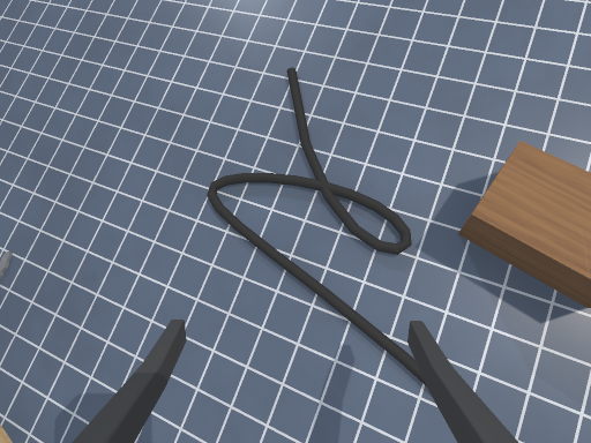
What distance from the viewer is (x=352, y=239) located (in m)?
0.239

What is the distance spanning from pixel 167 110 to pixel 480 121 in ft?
0.728

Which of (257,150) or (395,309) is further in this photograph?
(257,150)

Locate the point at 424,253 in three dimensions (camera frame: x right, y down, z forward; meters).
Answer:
(0.075, 0.019, 0.227)

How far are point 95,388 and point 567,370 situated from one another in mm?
274

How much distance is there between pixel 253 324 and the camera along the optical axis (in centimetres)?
23.9

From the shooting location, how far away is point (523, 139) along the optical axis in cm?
23.2

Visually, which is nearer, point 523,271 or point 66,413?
point 523,271

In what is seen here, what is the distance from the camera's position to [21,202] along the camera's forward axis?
1.006 feet

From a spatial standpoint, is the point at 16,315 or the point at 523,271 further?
the point at 16,315

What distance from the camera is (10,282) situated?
28.8 cm

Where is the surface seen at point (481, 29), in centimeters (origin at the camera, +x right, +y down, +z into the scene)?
(12.4, -12.7, 25.8)

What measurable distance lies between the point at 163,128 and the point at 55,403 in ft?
0.661

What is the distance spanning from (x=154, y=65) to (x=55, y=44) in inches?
4.32

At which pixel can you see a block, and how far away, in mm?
[538,220], 181 mm

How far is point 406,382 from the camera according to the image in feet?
0.692

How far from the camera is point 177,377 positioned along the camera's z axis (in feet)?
0.788

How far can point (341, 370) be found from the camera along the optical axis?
0.220 meters
